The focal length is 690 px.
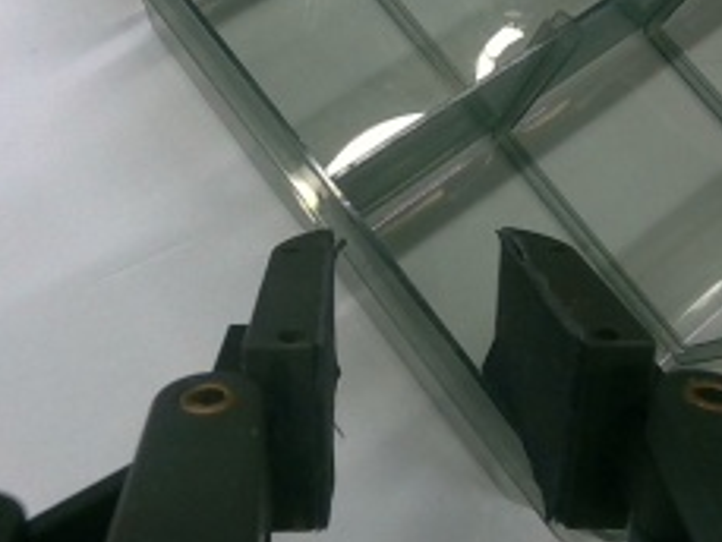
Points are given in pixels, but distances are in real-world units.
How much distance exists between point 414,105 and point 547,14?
42 mm

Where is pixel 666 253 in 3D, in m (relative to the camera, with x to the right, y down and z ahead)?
(0.067, -0.004, 0.150)

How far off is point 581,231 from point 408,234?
39mm

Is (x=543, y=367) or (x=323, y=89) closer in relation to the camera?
(x=543, y=367)

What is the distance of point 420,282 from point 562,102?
5.5 cm

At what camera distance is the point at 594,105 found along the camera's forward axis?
155 mm

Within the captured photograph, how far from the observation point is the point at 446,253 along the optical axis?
0.143m

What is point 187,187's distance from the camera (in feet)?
0.469

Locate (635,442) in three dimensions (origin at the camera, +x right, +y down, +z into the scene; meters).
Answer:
(0.029, 0.018, 0.072)

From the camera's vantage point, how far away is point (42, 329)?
13.3 cm

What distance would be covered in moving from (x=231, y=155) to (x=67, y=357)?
0.171 feet

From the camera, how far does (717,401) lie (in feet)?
0.234

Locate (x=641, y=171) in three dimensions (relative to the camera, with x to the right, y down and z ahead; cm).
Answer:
(6.4, -2.3, 15.3)

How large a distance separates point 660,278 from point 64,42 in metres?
0.140

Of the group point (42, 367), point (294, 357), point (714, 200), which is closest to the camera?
point (294, 357)

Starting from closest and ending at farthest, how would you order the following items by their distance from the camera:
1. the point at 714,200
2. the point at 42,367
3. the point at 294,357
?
1. the point at 294,357
2. the point at 42,367
3. the point at 714,200

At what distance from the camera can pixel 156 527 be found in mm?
54

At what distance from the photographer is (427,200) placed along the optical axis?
14.5cm

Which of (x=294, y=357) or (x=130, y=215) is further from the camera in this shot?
(x=130, y=215)

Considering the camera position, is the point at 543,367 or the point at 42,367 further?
the point at 42,367

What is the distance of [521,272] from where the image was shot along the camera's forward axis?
0.294 ft

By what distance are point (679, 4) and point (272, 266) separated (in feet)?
0.425

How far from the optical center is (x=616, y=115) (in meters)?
0.156
